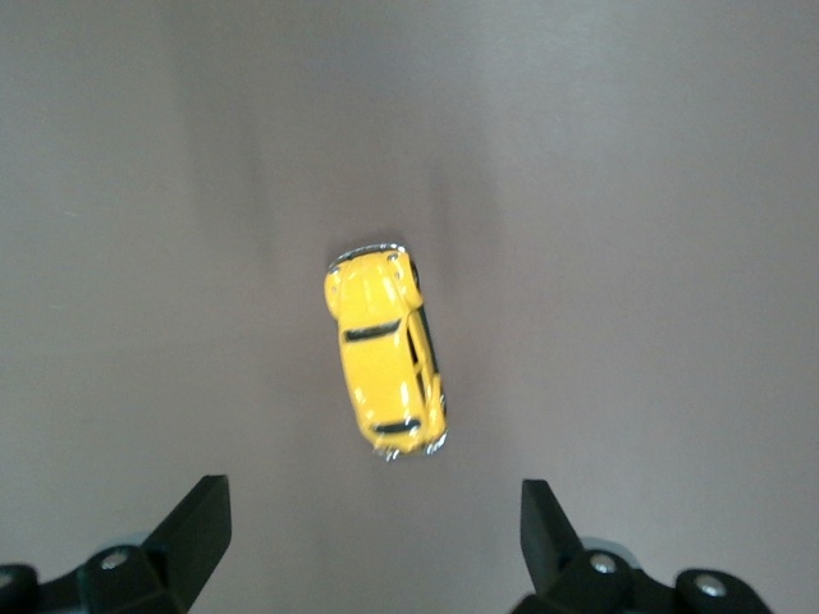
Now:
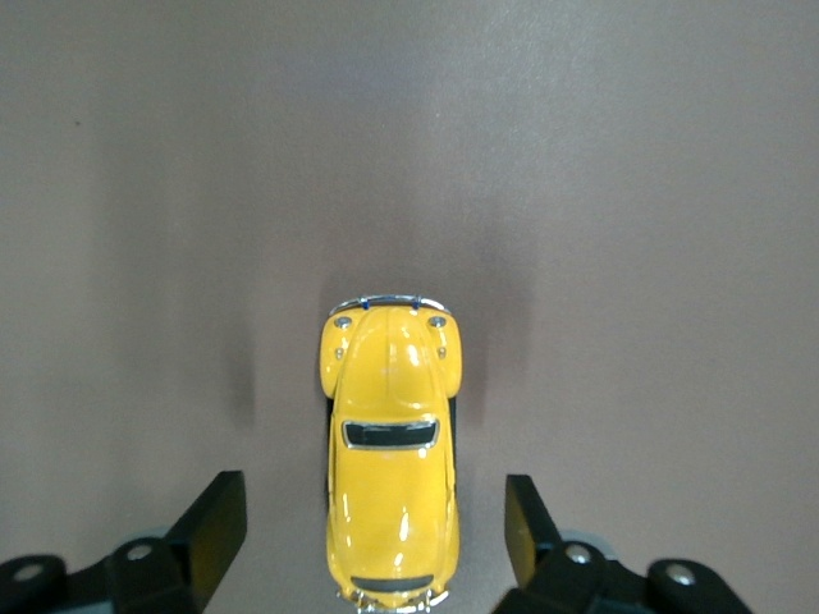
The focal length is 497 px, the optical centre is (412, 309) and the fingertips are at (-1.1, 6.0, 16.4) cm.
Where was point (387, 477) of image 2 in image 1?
[373, 358]
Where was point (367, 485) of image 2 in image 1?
[363, 365]
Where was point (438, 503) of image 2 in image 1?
[408, 369]
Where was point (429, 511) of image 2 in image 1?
[404, 375]
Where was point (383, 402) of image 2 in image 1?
[364, 314]
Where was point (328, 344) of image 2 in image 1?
[327, 286]
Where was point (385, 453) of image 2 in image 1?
[369, 343]
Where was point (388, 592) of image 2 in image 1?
[400, 434]
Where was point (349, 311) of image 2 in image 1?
[339, 263]
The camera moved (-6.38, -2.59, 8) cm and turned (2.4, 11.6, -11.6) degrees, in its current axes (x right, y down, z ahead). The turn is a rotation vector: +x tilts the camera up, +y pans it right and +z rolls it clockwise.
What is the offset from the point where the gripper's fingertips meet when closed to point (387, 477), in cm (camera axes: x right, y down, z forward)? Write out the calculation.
Match in image 1: (373, 358)
Lens distortion: small
With the camera's turn undone = (373, 358) rotated by (-2.4, -11.6, 11.6) degrees = (257, 362)
Parallax in x = 257 − 387 = -130 px
Pixels from centre = 257 − 412 = -155 px
Depth = (focal length × move right − pixels from centre × move ahead) / parallax = (497 × (-6.38) − (-155) × 8) / (-130) = (-3170.86 − (-1240)) / (-130) = -1930.86 / (-130) = 14.9 cm
Right of the camera = (x − centre x) × depth / focal length = (387 − 412) × 14.9 / 497 = -0.7 cm
Down from the camera = (y − centre y) × depth / focal length = (477 − 309) × 14.9 / 497 = 5.0 cm
Offset = (right, down, depth) − fingertips = (-0.7, 5.0, 14.9) − (-1.1, 6.0, 16.4) = (0.4, -1.0, -1.5) cm
If I closed now, would that point be between the fingertips? maybe
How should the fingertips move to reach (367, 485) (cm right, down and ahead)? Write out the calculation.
Match in image 1: (363, 365)
Lens distortion: small
With the camera's turn undone = (363, 365) rotated by (-2.4, -11.6, 11.6) degrees = (245, 367)
Parallax in x = 245 − 367 = -122 px
Pixels from centre = 245 − 412 = -167 px
Depth = (focal length × move right − pixels from centre × move ahead) / parallax = (497 × (-6.38) − (-167) × 8) / (-122) = (-3170.86 − (-1336)) / (-122) = -1834.86 / (-122) = 15.0 cm
Right of the camera = (x − centre x) × depth / focal length = (367 − 412) × 15.0 / 497 = -1.4 cm
Down from the camera = (y − centre y) × depth / focal length = (485 − 309) × 15.0 / 497 = 5.3 cm
Offset = (right, down, depth) − fingertips = (-1.4, 5.3, 15.0) − (-1.1, 6.0, 16.4) = (-0.3, -0.7, -1.4) cm
If I closed now, would that point be between the fingertips? yes
